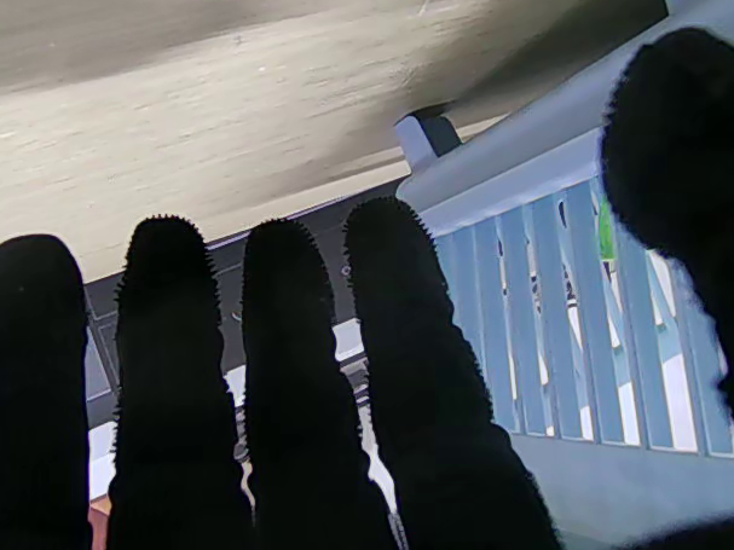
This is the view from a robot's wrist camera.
> What distance is the point at (520, 149) from the camera at?
0.277 meters.
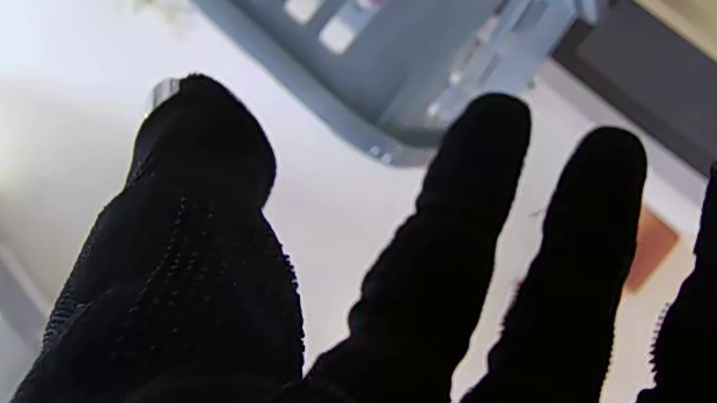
> What distance is the point at (339, 122) from the camera at?
0.256 meters.
